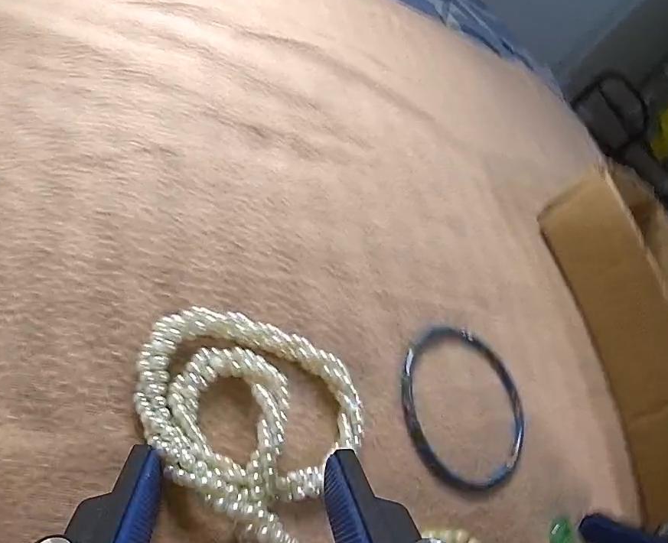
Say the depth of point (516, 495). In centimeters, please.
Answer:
17.7 centimetres from the camera.
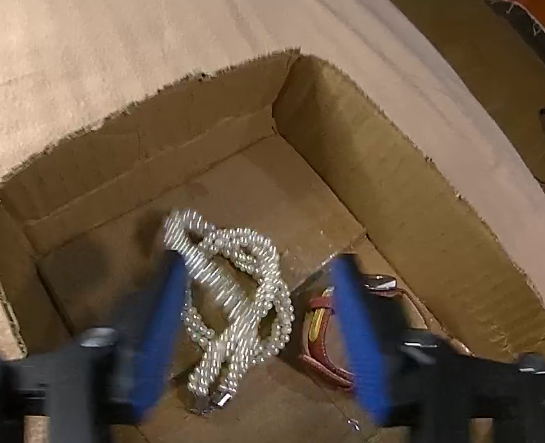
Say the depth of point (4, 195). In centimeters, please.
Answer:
11.7 centimetres from the camera.
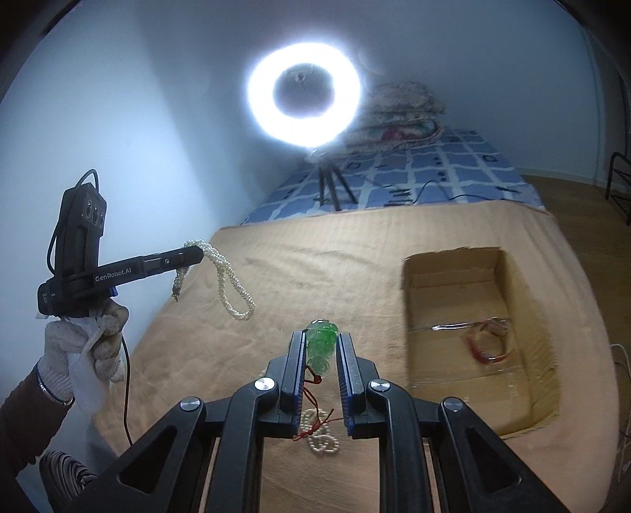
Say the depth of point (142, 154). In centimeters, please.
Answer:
48.8 centimetres from the camera.
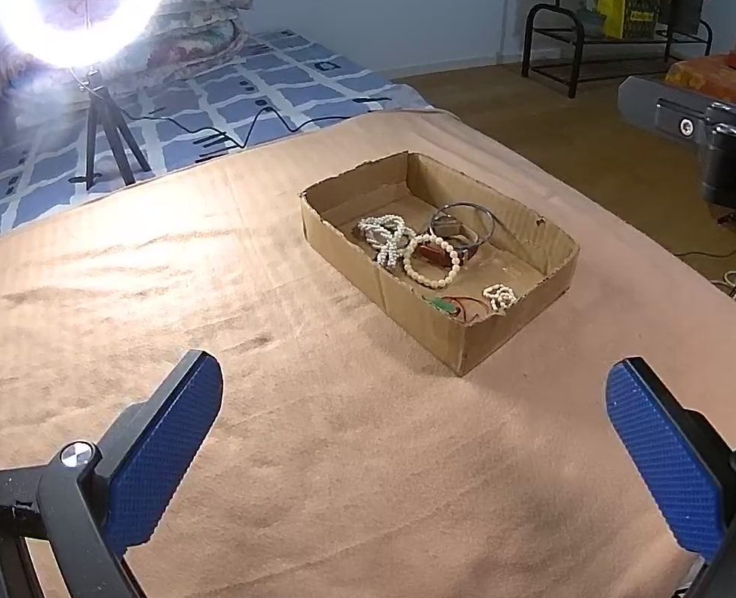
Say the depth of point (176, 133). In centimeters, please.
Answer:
82.9 centimetres from the camera.
